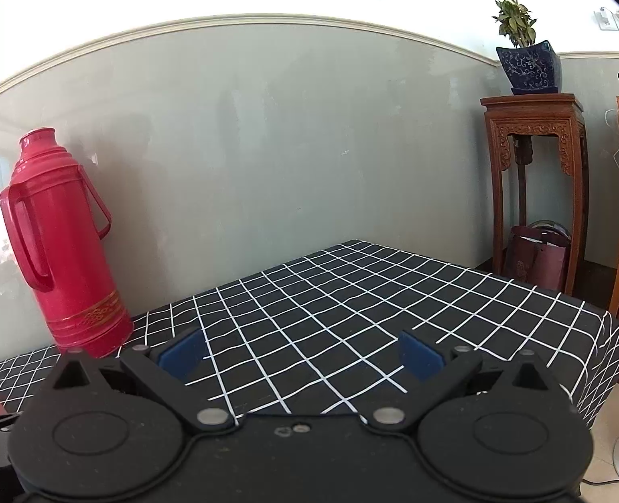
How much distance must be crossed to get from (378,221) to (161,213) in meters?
0.485

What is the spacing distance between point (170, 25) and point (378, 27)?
52.2 cm

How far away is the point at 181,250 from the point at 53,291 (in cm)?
25.4

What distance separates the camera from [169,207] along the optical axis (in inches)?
19.40

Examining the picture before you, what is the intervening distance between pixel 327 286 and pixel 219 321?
0.571ft

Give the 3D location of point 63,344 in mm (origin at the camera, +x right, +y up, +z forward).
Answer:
(-367, -135, 315)

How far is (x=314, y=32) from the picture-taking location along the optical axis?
55.1 cm

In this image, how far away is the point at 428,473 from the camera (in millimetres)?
38

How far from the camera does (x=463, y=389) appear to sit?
6.9 centimetres

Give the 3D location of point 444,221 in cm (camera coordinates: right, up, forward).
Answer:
(40.2, 9.1, 82.5)

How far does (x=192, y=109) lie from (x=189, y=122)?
0.089 feet

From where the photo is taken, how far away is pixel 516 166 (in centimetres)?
89.7

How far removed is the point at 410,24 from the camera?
2.208 ft

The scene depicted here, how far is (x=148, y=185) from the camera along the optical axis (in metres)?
0.467

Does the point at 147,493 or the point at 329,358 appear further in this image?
the point at 329,358

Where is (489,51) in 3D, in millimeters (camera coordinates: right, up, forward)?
(765, 848, 877)

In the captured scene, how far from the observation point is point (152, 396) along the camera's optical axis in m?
0.061

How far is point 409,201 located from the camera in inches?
29.45

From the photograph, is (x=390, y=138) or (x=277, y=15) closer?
(x=277, y=15)

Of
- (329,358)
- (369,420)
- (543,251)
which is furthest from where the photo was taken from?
(543,251)

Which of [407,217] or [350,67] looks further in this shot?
[407,217]

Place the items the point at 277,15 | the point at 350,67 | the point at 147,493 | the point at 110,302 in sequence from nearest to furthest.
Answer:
1. the point at 147,493
2. the point at 110,302
3. the point at 277,15
4. the point at 350,67

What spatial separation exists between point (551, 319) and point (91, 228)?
61.2 cm
